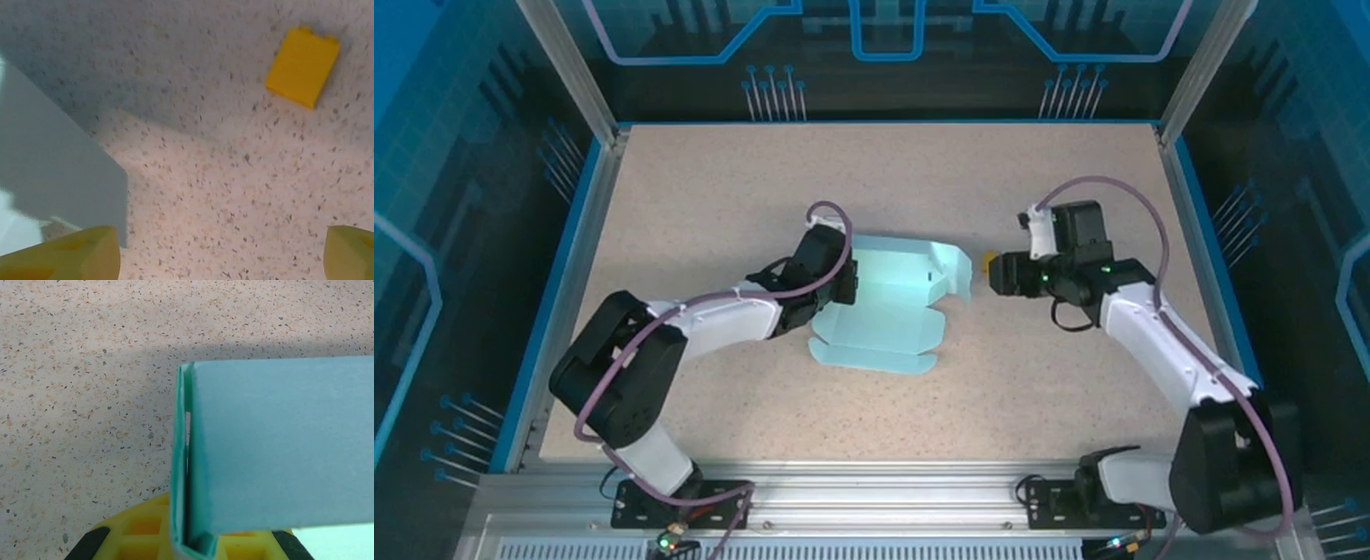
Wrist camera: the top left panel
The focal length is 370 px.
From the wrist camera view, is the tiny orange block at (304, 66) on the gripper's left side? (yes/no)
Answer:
no
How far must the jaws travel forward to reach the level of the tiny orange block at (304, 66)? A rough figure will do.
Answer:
approx. 13 cm
